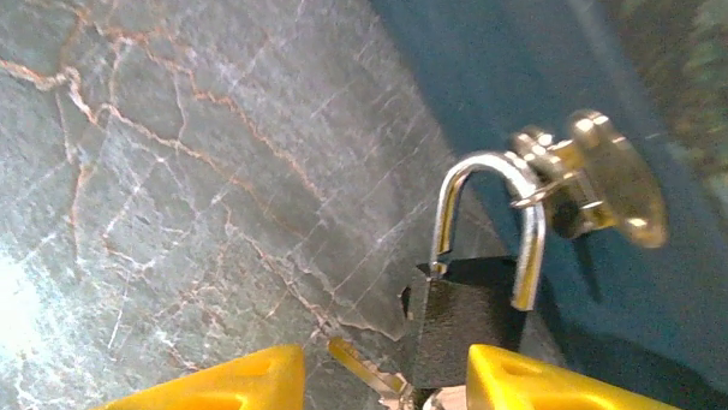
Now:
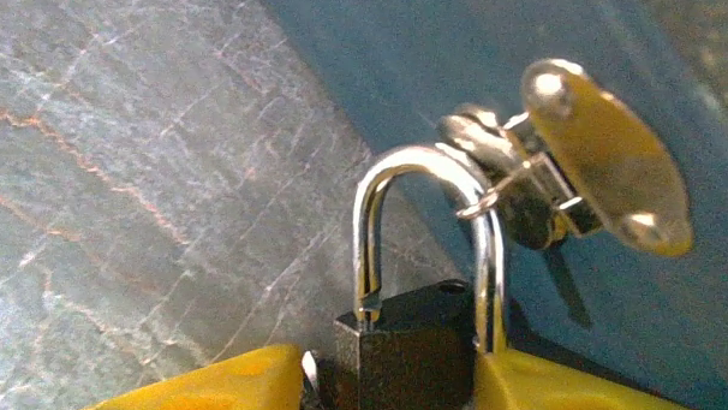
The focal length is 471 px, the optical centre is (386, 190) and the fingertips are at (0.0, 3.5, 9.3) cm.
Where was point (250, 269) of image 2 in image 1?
[367, 225]
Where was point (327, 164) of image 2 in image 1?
[431, 149]
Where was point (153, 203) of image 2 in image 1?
[302, 167]
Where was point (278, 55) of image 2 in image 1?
[400, 61]
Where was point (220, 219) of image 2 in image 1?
[348, 184]
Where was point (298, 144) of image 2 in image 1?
[410, 132]
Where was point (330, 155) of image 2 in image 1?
[434, 143]
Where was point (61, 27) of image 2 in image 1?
[248, 30]
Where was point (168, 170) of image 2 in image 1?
[315, 143]
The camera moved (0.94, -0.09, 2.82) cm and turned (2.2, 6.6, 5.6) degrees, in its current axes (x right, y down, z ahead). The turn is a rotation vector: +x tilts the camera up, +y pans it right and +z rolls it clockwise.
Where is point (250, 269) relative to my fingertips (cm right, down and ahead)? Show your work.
Match in image 1: (367, 225)
Lens distortion: small
Without the rotation = (367, 225) rotated by (-2.2, -6.6, -5.6) degrees = (317, 248)
Parallax in x = 317 − 250 = 67 px
Pixels from centre = 317 − 386 = -69 px
Depth = (focal length × move right − pixels from centre × move ahead) ÷ parallax = (471 × 0.94 − (-69) × 2.82) ÷ 67 = (442.74 − (-194.58)) ÷ 67 = 637.32 ÷ 67 = 9.5 cm
Right of the camera = (x − centre x) × depth ÷ focal length = (250 − 386) × 9.5 ÷ 471 = -2.7 cm
Down from the camera = (y − centre y) × depth ÷ focal length = (269 − 190) × 9.5 ÷ 471 = 1.6 cm
From the fingertips = (right, down, depth) − fingertips = (-2.7, 1.6, 9.5) − (0.0, 3.5, 9.3) = (-2.7, -1.9, 0.2) cm
Is that point where the fingertips would close? maybe
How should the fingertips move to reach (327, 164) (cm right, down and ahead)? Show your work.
Match in image 1: (431, 149)
Lens distortion: small
Without the rotation = (431, 149) rotated by (-2.2, -6.6, -5.6) degrees = (373, 166)
Parallax in x = 373 − 327 = 46 px
Pixels from centre = 373 − 386 = -13 px
Depth = (focal length × move right − pixels from centre × move ahead) ÷ parallax = (471 × 0.94 − (-13) × 2.82) ÷ 46 = (442.74 − (-36.66)) ÷ 46 = 479.4 ÷ 46 = 10.4 cm
Right of the camera = (x − centre x) × depth ÷ focal length = (327 − 386) × 10.4 ÷ 471 = -1.3 cm
Down from the camera = (y − centre y) × depth ÷ focal length = (164 − 190) × 10.4 ÷ 471 = -0.6 cm
From the fingertips = (right, down, depth) − fingertips = (-1.3, -0.6, 10.4) − (0.0, 3.5, 9.3) = (-1.3, -4.1, 1.1) cm
Is that point where the fingertips would close? no
